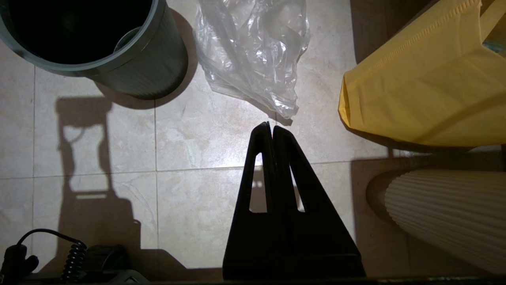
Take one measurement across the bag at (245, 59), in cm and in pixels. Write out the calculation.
Actual span: about 22.7 cm
Opposite edges: (199, 59), (297, 59)
Apparent span = 297 - 199 = 98 px
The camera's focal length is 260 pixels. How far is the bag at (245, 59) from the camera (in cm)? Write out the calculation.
Distance from the camera = focal length * actual span / apparent span = 260 * 22.7 / 98 = 60.2 cm
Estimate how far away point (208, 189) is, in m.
0.62
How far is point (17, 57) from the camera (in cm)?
64.8
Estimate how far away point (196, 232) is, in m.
0.62
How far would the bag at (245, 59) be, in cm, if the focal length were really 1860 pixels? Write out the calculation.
Distance from the camera = focal length * actual span / apparent span = 1860 * 22.7 / 98 = 430.8 cm
